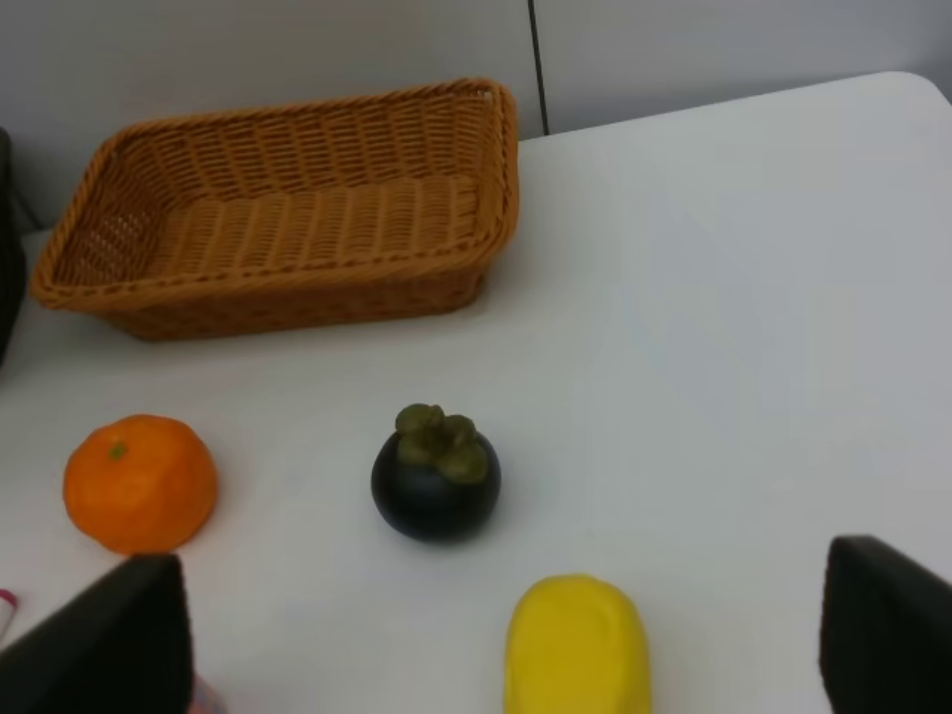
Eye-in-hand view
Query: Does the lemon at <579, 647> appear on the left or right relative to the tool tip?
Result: That's right.
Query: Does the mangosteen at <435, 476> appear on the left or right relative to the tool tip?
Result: That's left.
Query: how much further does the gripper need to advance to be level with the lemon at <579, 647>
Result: Roughly 16.6 cm.
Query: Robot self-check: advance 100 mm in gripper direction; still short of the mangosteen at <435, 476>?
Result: yes
